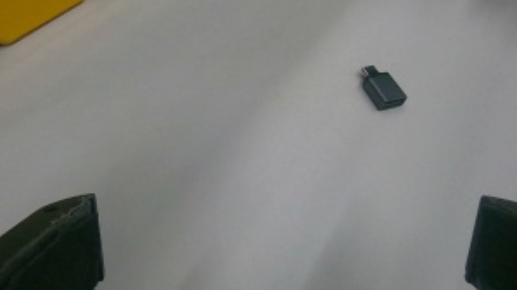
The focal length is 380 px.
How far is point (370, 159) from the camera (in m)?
0.168
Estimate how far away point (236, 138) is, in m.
0.166
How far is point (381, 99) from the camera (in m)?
0.181
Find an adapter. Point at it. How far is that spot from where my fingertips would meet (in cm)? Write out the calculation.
Where the fingertips would meet: pixel (284, 204), depth: about 11.2 cm
Adapter: pixel (384, 92), depth: about 18.2 cm
Ahead = object depth - fingertip depth = 18.2 - 11.2 = 7.0 cm
Right of the fingertips: about 5.6 cm
Down from the fingertips: about -5.1 cm
Distance = sqrt(ahead^2 + right^2 + down^2) = sqrt(7.0^2 + 5.6^2 + (-5.1)^2) = 10.3 cm
